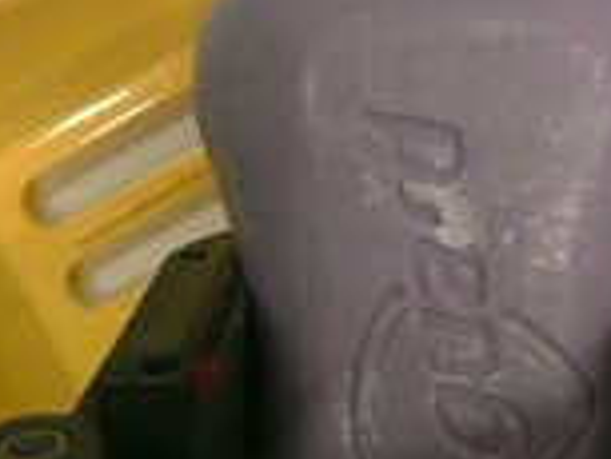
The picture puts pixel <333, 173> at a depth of 0.069 metres.
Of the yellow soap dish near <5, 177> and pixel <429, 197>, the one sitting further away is the yellow soap dish near <5, 177>.
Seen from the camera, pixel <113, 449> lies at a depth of 0.070 metres.
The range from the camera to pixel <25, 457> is 0.068 metres.
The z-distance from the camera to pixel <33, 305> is 0.162 metres.
